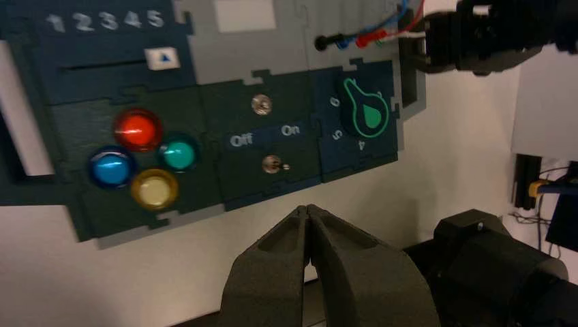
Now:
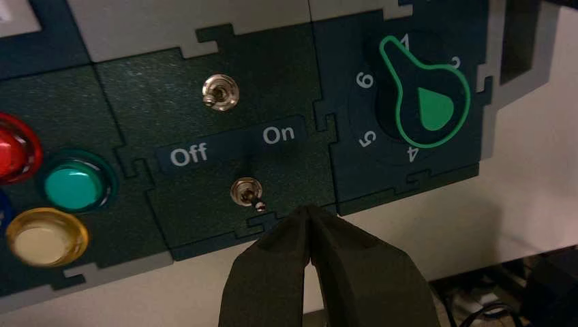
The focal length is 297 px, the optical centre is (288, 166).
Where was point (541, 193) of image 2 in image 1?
[440, 188]
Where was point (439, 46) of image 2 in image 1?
[371, 86]
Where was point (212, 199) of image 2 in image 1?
[252, 169]
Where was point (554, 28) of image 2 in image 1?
[424, 80]
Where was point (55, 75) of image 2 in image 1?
[178, 90]
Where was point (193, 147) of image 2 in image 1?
[244, 135]
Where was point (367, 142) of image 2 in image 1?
[337, 137]
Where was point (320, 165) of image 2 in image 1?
[312, 149]
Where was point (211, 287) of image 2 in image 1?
[219, 264]
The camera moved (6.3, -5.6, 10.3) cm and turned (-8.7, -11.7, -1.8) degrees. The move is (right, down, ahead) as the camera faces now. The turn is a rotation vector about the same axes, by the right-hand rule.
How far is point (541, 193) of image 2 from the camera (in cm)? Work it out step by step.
Match in image 1: (440, 188)
Lens distortion: small
Without the rotation = (440, 188) rotated by (8.7, 11.7, 1.8) degrees = (526, 149)
Parallax in y = 149 - 193 = -44 px
Pixels from centre = 149 - 166 = -17 px
Depth = (focal length · move down - pixels from centre · move ahead) / parallax = (297 · (-5.6) - (-17) · 10.3) / (-44) = (-1663.2 - (-175.1)) / (-44) = -1488.1 / (-44) = 33.8 cm
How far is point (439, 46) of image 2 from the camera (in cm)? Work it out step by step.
Match in image 1: (371, 86)
Lens distortion: small
Without the rotation = (371, 86) rotated by (8.7, 11.7, 1.8) degrees = (452, 30)
Parallax in y = 30 - 46 = -16 px
Pixels from centre = 30 - 166 = -136 px
Depth = (focal length · move down - pixels from centre · move ahead) / parallax = (297 · (-5.6) - (-136) · 10.3) / (-16) = (-1663.2 - (-1400.8)) / (-16) = -262.4 / (-16) = 16.4 cm
